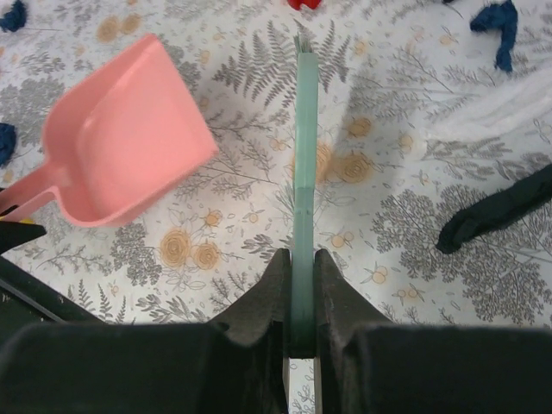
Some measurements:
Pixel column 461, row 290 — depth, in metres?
Pixel column 461, row 290 lies at roughly 0.279 metres from the camera.
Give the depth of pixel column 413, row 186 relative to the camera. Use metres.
The estimated depth of pixel column 413, row 186 from the camera is 0.309 metres.
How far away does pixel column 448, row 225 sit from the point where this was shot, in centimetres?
In camera coordinates, pixel column 448, row 225 has a depth of 27.0 centimetres.
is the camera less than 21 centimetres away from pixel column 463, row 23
No.
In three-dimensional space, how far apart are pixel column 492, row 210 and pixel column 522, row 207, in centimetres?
The distance of pixel column 492, row 210 from pixel column 522, row 207 is about 2.3 centimetres.
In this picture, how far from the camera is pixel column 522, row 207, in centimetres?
Pixel column 522, row 207 sits 26.1 centimetres from the camera.
